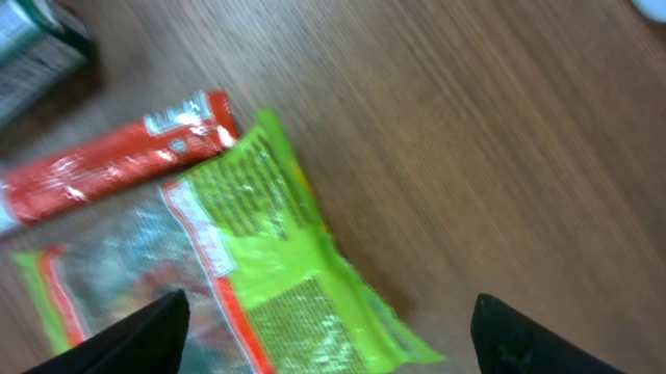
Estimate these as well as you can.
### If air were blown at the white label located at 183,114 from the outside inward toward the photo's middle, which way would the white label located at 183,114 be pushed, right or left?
Right

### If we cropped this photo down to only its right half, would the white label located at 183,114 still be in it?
No

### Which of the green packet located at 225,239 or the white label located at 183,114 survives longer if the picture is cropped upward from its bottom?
The white label

